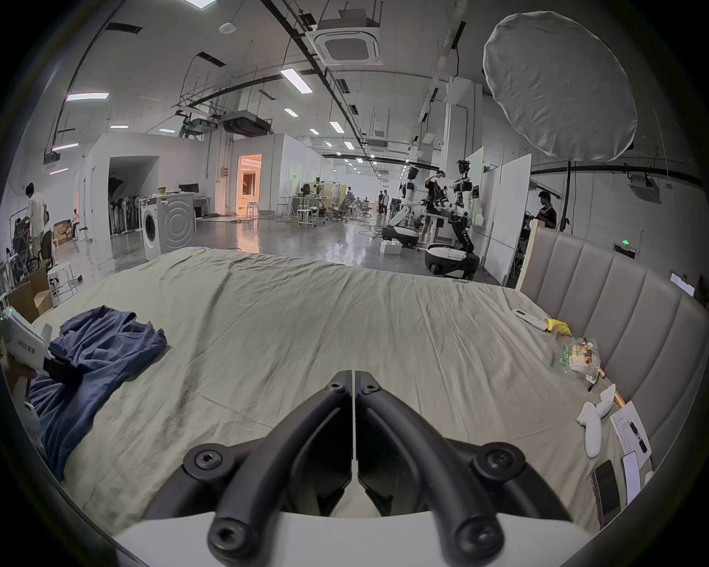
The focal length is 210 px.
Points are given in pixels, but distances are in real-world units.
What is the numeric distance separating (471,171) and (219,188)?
7514mm

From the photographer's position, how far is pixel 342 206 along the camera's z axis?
6.38 meters

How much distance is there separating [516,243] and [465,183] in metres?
0.95

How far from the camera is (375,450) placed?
0.07m

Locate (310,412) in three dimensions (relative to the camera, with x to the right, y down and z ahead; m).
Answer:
(-0.017, 0.050, 0.071)

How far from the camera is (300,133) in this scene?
20.467 ft

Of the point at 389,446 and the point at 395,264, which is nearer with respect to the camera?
the point at 389,446

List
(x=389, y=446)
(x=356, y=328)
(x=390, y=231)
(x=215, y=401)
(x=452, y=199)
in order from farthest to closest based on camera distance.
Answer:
(x=390, y=231) → (x=452, y=199) → (x=356, y=328) → (x=215, y=401) → (x=389, y=446)

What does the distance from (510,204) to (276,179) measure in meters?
6.59

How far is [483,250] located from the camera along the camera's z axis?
3071 mm

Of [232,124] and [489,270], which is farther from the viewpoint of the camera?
[232,124]

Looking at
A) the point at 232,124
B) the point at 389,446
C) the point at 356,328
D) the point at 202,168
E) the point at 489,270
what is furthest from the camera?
the point at 202,168

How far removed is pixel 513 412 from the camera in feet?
0.87

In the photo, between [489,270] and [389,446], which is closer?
[389,446]

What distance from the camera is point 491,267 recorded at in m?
2.71

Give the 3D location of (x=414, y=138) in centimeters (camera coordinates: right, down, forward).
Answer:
(209.9, -506.7, 601.2)

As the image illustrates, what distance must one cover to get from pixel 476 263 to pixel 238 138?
8.36 metres

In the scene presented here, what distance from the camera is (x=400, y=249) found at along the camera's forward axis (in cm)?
330.5

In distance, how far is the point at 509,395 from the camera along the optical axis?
0.30 metres

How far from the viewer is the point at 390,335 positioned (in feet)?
1.59

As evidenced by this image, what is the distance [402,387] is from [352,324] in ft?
0.70

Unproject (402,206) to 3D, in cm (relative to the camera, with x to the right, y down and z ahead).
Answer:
(90.7, -148.5, 376.7)

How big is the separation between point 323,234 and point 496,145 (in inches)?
239.40
